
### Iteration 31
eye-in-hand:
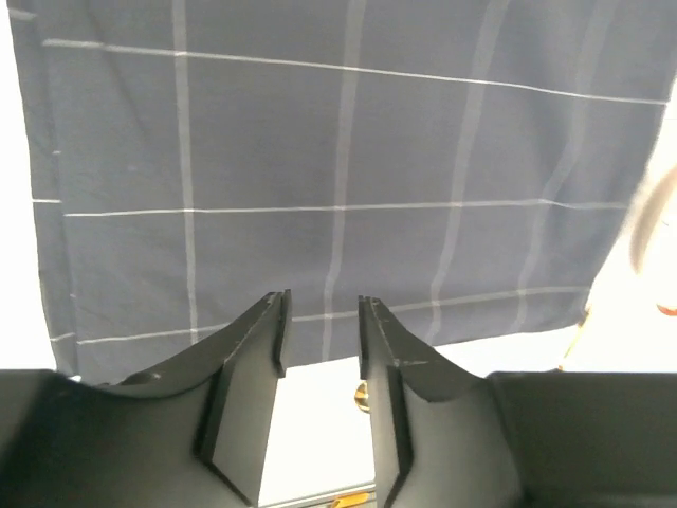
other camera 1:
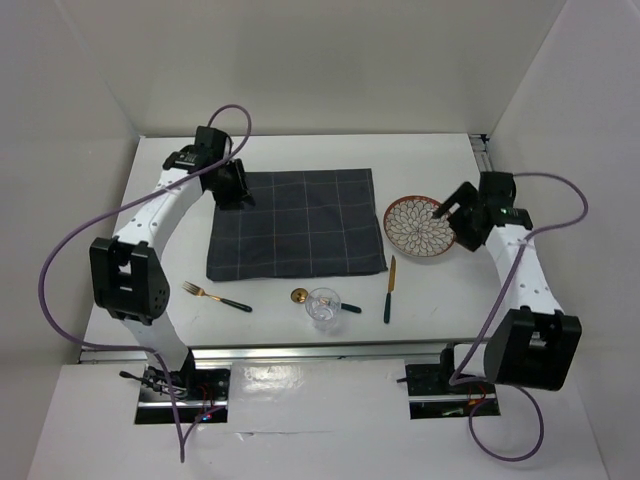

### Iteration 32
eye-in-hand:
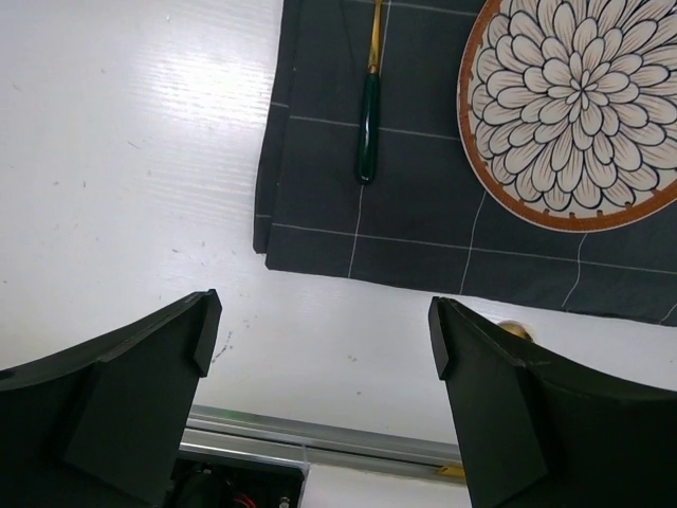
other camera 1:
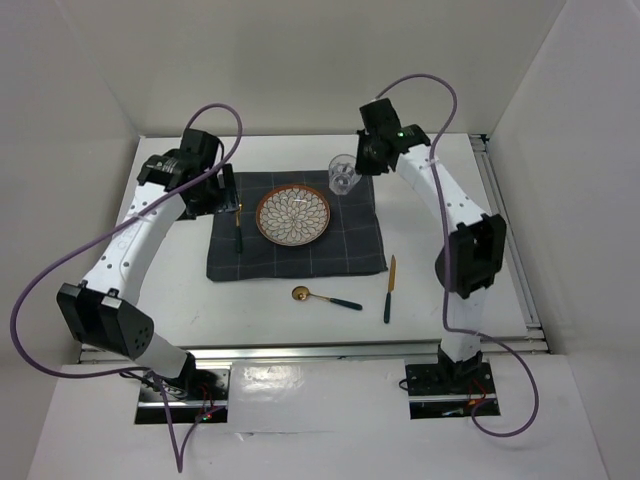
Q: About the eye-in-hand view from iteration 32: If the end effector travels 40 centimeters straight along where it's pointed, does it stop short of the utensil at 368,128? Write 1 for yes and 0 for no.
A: 0
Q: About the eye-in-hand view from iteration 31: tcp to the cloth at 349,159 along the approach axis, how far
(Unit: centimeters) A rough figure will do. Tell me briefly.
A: 15 centimeters ahead.
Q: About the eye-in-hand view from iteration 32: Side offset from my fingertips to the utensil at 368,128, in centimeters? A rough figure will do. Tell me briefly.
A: It comes to 3 centimeters to the right.
